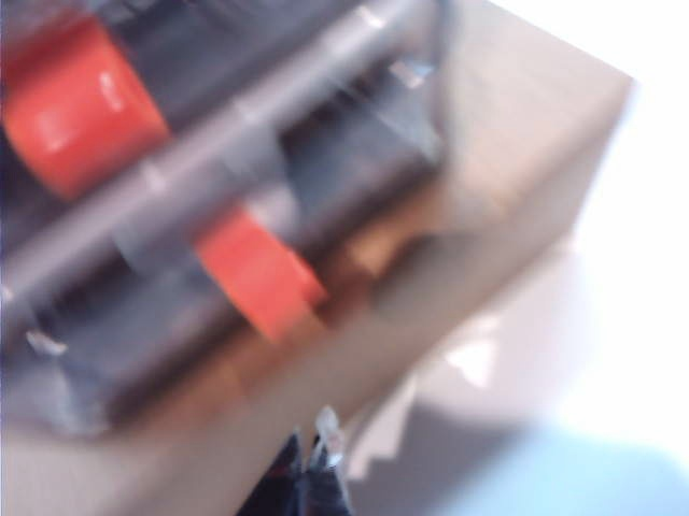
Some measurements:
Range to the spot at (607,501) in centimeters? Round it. 17
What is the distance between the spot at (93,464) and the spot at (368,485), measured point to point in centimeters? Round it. 10
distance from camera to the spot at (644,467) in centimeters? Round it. 17
